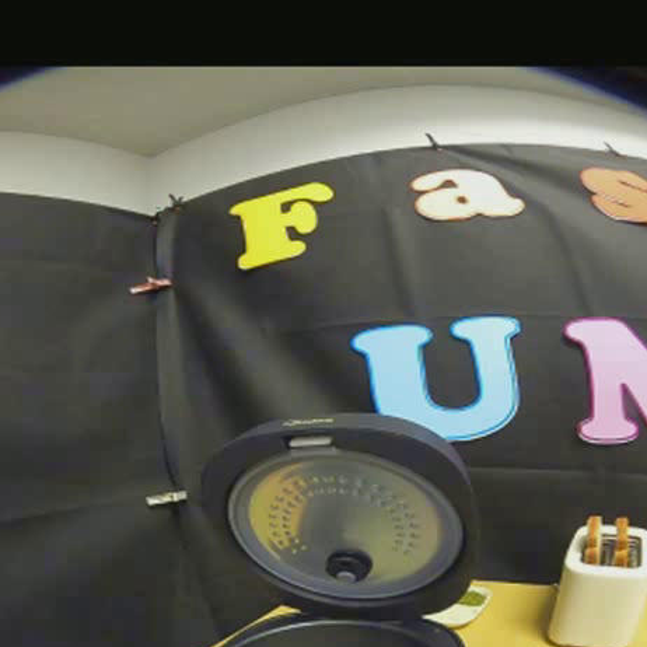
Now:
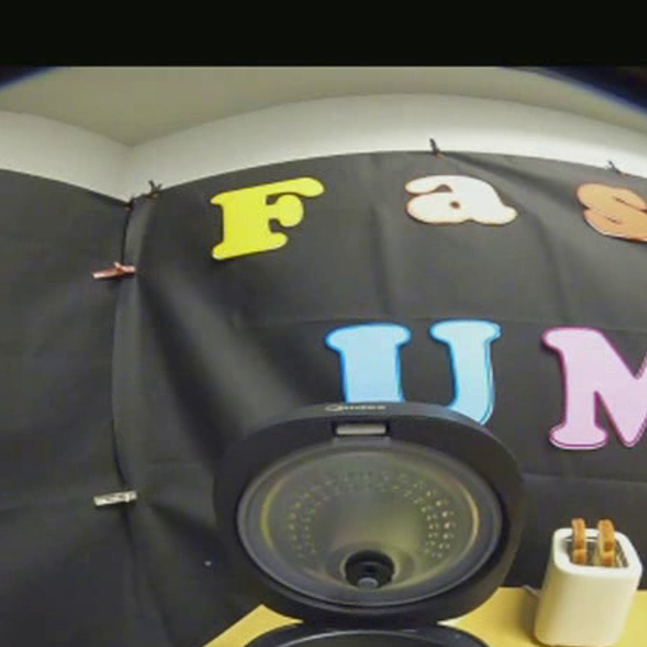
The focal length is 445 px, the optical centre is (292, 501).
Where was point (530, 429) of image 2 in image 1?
[557, 424]
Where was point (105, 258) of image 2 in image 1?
[139, 273]
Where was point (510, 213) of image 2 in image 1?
[517, 204]
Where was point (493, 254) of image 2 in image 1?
[506, 247]
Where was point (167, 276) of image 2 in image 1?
[200, 287]
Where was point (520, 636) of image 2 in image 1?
[533, 635]
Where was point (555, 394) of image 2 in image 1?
[581, 388]
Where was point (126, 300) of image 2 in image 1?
[165, 312]
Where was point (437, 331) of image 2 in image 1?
[458, 329]
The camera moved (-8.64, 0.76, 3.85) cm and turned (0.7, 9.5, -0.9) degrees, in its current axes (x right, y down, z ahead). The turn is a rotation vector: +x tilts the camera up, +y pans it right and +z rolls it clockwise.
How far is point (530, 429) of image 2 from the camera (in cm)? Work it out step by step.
In image 1: (557, 424)
Lens distortion: too large to triangulate
Depth by eye ≈ 76.4 cm
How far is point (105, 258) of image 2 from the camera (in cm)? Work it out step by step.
In image 1: (139, 273)
Lens distortion: too large to triangulate
Depth by eye ≈ 95.3 cm
